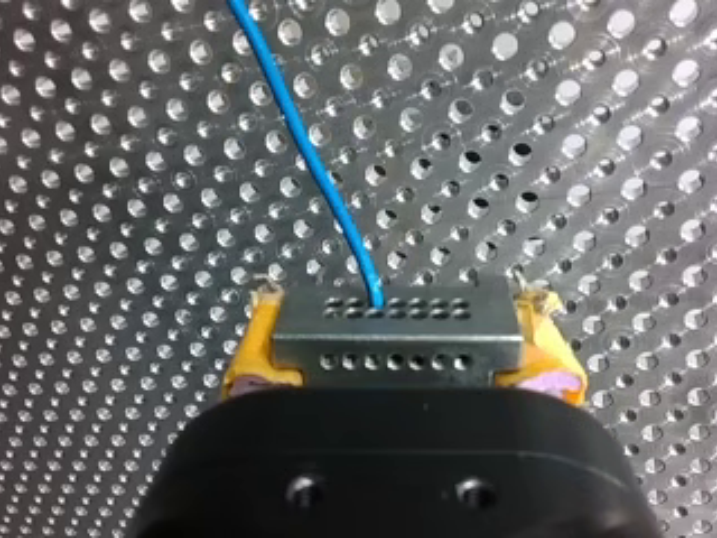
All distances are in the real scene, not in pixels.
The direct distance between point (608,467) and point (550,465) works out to 0.8 cm.
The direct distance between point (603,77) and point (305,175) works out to 12.6 cm.
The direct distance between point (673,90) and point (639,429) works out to 15.3 cm.
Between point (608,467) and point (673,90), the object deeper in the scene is point (673,90).
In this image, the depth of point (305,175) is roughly 29.3 cm.
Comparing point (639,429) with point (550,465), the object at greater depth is point (639,429).
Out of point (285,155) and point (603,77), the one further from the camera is point (285,155).
